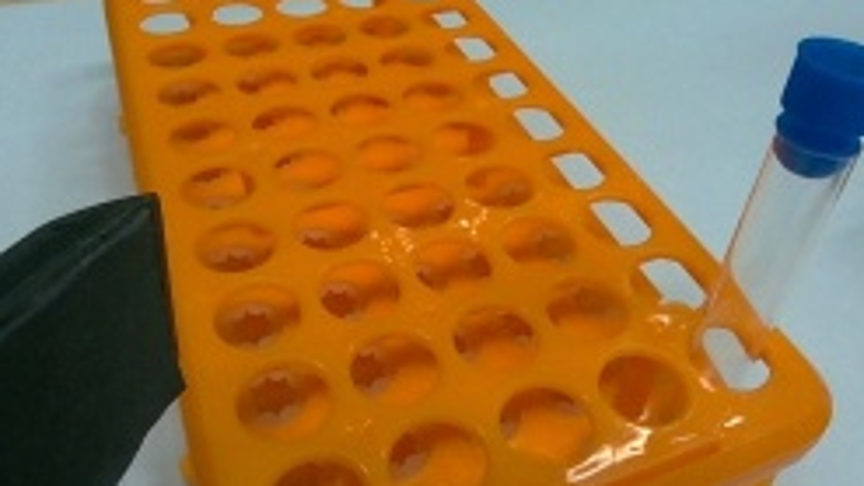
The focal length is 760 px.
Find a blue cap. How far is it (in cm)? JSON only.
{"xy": [844, 75], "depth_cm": 11.8}
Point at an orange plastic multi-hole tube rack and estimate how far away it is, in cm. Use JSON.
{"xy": [470, 424], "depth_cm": 14.5}
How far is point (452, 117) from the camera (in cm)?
22.2
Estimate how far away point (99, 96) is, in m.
0.297
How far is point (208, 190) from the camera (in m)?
0.194
